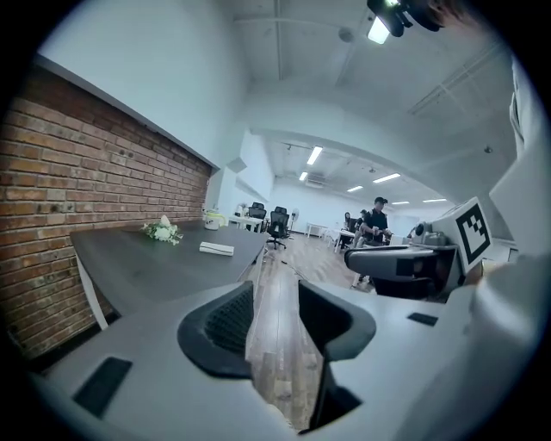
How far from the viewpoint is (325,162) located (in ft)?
14.29

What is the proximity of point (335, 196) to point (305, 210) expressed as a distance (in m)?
1.43

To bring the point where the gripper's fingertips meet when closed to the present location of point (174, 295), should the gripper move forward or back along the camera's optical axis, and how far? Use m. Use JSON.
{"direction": "forward", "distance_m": 0.134}

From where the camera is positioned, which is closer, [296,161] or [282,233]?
[282,233]

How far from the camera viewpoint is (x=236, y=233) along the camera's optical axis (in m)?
1.08

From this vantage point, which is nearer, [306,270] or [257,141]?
[306,270]

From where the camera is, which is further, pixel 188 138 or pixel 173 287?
pixel 188 138

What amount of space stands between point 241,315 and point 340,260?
3.94m

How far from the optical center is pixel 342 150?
1.73 meters

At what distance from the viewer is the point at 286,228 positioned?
367.9 cm

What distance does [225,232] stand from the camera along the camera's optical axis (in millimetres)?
1058

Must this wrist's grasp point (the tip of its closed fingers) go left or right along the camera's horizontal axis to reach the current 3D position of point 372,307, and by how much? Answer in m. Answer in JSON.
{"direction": "right", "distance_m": 0.036}

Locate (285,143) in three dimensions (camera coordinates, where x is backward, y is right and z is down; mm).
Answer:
(-3441, 262, -2202)

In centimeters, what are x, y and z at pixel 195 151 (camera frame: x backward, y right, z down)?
(-102.7, -75.6, -64.4)

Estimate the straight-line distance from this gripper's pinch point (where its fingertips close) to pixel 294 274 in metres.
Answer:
2.26

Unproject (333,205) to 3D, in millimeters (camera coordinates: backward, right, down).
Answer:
(-5184, 2406, -590)

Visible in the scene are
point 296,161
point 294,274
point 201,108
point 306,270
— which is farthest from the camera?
point 296,161

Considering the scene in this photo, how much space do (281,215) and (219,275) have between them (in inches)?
117.48

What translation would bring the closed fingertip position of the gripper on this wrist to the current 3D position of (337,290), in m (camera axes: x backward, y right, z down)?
(0.037, 0.031, -0.008)

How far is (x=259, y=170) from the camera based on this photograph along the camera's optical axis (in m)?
3.44

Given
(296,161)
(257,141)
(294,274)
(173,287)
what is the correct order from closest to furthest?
1. (173,287)
2. (294,274)
3. (257,141)
4. (296,161)

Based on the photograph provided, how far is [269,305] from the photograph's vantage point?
1.28 m

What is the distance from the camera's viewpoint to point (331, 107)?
5.039ft

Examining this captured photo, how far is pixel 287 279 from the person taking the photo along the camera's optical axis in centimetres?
194.0

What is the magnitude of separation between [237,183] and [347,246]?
181.23 inches

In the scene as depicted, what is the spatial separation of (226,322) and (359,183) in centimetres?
607.5

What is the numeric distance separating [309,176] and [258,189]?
8.258 feet
